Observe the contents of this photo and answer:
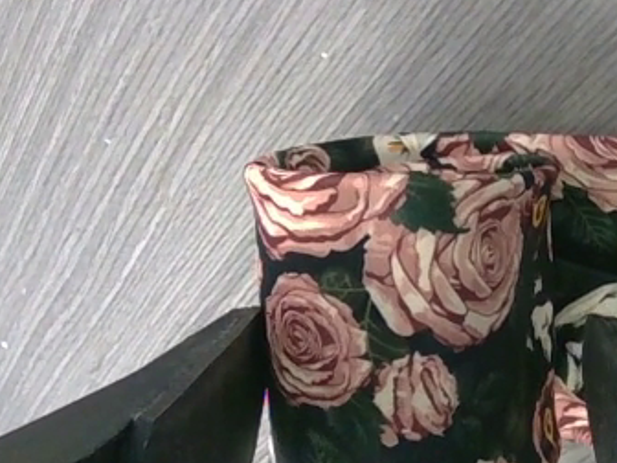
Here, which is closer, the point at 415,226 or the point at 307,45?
the point at 415,226

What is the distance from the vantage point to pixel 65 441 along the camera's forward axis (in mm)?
89

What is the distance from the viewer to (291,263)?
130mm

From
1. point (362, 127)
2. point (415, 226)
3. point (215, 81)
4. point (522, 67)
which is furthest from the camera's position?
point (215, 81)

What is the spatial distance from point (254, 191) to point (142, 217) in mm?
143

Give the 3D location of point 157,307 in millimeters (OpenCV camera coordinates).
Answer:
(-50, 26, 282)

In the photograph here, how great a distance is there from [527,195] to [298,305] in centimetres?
4.2

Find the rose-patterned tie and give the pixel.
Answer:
(447, 248)

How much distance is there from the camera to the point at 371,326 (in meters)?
0.124

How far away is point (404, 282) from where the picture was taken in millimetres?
121

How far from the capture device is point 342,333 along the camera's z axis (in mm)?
126

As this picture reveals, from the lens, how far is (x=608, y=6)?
0.156 meters

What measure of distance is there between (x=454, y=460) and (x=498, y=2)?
100 millimetres

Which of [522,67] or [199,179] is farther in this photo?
[199,179]

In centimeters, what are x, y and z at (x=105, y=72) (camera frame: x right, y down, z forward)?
(-6.3, -5.0, 26.4)

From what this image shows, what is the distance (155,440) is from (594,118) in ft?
0.379

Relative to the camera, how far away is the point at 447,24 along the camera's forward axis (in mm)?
181

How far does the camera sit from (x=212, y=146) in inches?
9.53
